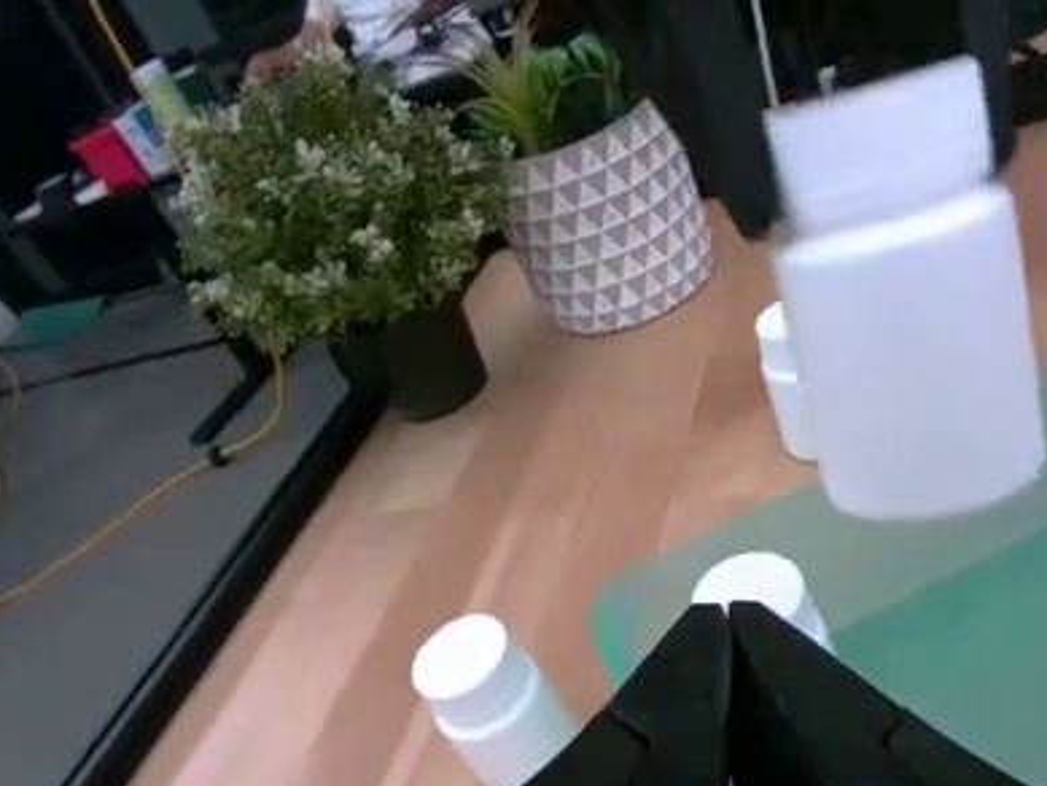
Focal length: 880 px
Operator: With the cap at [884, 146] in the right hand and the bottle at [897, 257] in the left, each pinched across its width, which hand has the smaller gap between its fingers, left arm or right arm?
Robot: right arm
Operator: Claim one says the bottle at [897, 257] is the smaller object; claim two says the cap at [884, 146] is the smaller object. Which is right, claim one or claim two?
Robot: claim two
